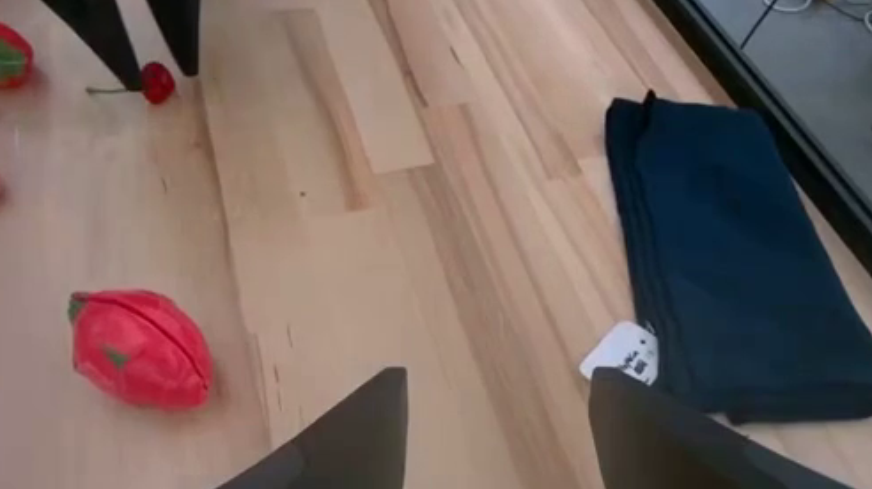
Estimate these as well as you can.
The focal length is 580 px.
Suppose the white tag seen at (x=624, y=351) and the red toy fruit seen at (x=140, y=351) trade spots. Would the white tag seen at (x=624, y=351) then be the one farther right in the image? -> no
From the camera's view, to catch the red toy fruit seen at (x=140, y=351) before it topples sideways into the white tag seen at (x=624, y=351), put the support on its right or left side? -> right
